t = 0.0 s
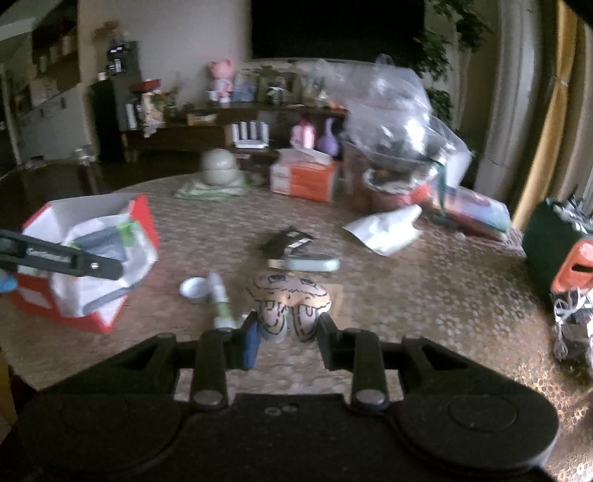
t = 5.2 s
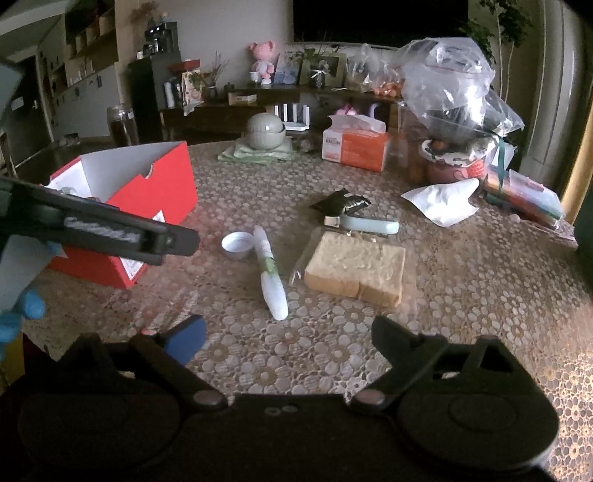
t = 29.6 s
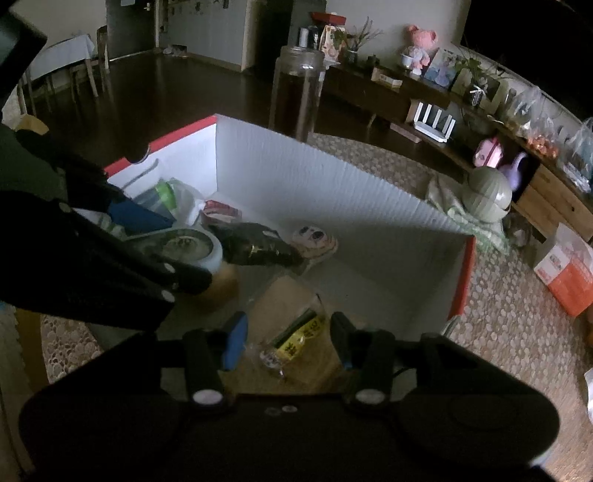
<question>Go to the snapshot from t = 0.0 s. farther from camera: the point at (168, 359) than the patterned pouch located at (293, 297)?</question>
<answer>no</answer>
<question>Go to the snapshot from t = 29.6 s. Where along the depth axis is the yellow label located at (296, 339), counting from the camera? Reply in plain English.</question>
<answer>The estimated depth of the yellow label located at (296, 339) from the camera is 15.0 cm.</answer>
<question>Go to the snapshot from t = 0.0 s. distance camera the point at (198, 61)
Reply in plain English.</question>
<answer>Seen from the camera, the point at (198, 61) lies at a depth of 182.1 cm.</answer>
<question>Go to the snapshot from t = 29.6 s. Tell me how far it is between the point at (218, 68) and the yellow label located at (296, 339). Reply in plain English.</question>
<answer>From the point at (218, 68) to the yellow label located at (296, 339) it is 334.6 cm.</answer>
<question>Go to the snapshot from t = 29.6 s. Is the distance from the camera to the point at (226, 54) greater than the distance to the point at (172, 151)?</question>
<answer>yes</answer>
